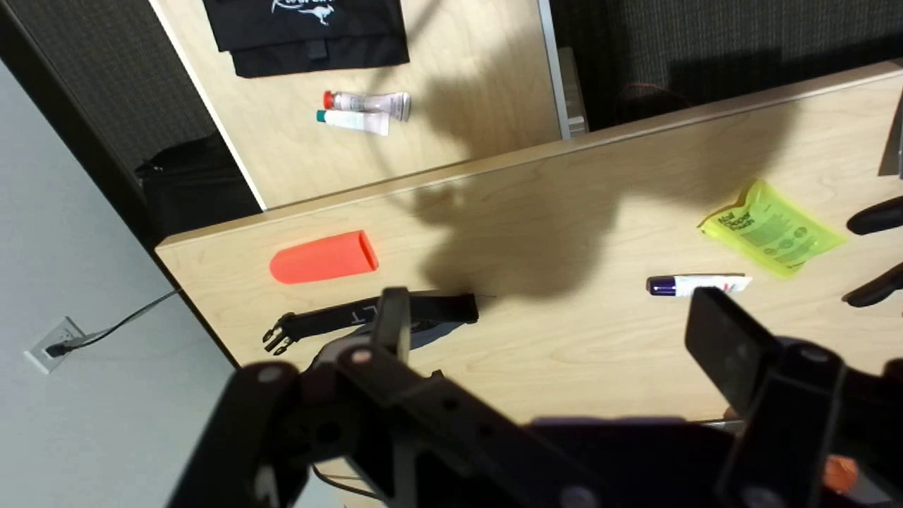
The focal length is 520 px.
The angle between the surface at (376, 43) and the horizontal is 11°.
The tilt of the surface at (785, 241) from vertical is 86°.
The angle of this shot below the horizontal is 54°.
